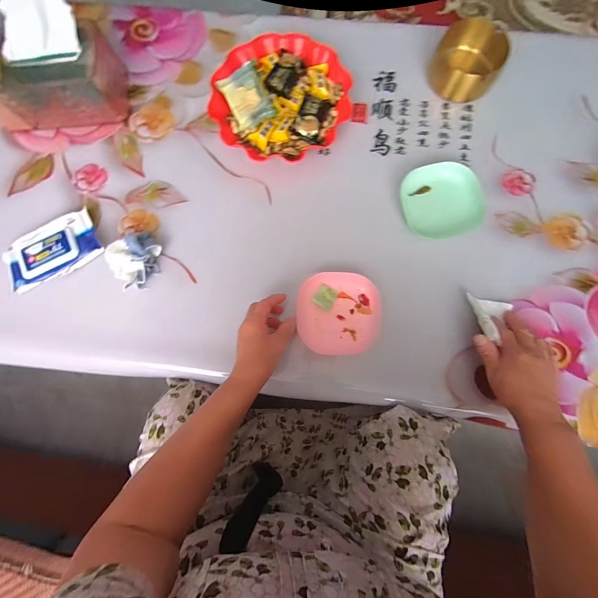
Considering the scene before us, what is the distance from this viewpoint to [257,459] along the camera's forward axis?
1.608 feet

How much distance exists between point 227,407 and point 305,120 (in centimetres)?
45.5

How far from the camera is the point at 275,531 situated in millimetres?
348

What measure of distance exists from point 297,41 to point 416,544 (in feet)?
2.557

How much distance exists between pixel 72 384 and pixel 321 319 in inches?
34.53

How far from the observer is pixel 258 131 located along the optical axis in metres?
0.489

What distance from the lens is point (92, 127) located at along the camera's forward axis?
20.87 inches

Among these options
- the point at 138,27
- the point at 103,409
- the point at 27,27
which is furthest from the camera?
the point at 103,409

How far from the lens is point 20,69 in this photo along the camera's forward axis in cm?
44.7

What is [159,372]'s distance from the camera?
1.627ft

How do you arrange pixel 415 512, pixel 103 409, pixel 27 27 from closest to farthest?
pixel 415 512 → pixel 27 27 → pixel 103 409

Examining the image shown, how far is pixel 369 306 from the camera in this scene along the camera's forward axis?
0.457 meters

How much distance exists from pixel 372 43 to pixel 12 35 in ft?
1.938

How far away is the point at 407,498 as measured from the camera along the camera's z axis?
0.372 meters

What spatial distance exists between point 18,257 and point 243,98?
0.458 meters

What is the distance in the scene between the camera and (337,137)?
508 mm

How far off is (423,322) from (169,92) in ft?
2.063

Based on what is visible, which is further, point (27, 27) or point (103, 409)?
point (103, 409)

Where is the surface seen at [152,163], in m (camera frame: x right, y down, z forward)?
(-0.263, -0.243, 0.513)

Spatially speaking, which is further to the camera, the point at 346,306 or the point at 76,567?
the point at 346,306

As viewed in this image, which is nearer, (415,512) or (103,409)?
(415,512)

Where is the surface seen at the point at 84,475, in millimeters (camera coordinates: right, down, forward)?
(-574, 473, 762)

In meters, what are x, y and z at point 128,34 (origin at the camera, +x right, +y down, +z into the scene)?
(-0.327, -0.507, 0.548)
